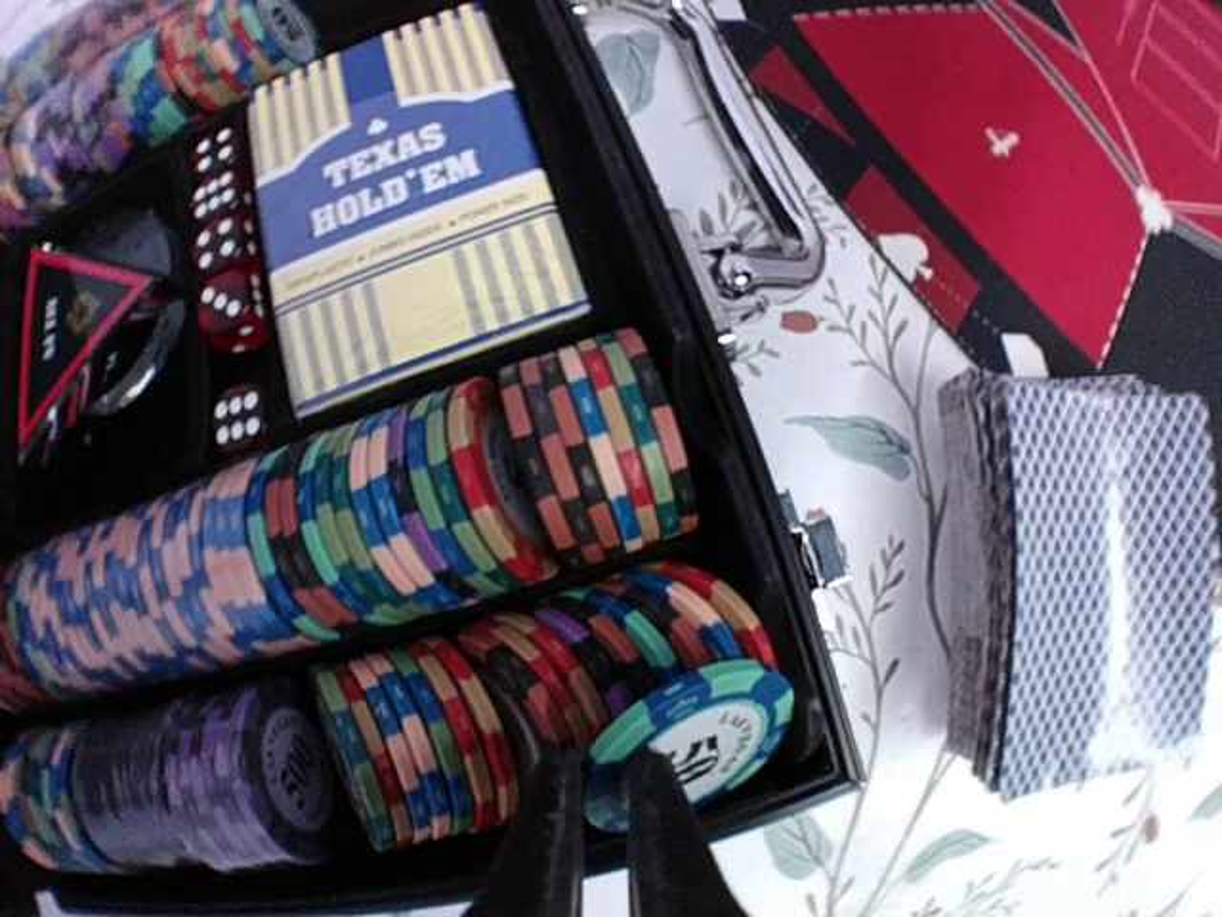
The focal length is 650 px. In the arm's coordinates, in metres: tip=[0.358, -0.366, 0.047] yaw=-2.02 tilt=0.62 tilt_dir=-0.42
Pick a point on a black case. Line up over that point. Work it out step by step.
Black case: at (149, 449)
Where the gripper would land: (608, 779)
Gap right in the image ≈ -0.119 m
Gap up in the image ≈ 0.059 m
Image right, in the arm's axes = (cos(yaw), sin(yaw)) = (cos(-2.02), sin(-2.02)) = (-0.434, -0.901)
Image up, in the arm's axes = (-sin(yaw), cos(yaw)) = (0.901, -0.434)
Move = gap right × image right + gap up × image up = -0.119 × (-0.434, -0.901) + 0.059 × (0.901, -0.434) = (0.105, 0.082) m
Goal = tip + move = (0.358, -0.366) + (0.105, 0.082) = (0.463, -0.284) m
Length of the move = √(0.105² + 0.082²) = 0.133 m
Lined up before moving (within 0.02 m)? 0.133 ≥ 0.02, so no
